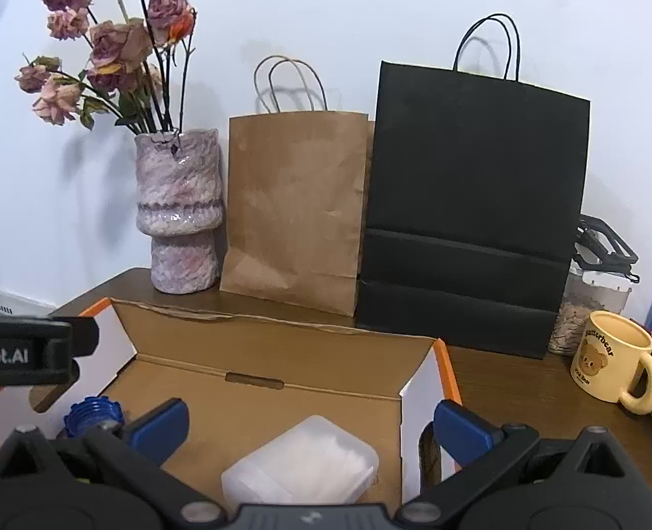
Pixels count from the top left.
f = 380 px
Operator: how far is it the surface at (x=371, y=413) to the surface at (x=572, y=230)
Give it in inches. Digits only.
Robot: 12.3
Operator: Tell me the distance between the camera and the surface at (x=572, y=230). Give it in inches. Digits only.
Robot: 14.7
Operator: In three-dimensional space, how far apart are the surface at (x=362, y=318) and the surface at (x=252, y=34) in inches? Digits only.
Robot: 18.3
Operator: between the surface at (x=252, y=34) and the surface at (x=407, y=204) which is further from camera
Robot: surface at (x=252, y=34)
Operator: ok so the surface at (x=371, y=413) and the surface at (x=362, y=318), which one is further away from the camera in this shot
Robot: surface at (x=362, y=318)
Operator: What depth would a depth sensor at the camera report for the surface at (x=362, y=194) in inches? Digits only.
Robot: 19.1
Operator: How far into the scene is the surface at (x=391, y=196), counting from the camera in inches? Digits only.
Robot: 16.8
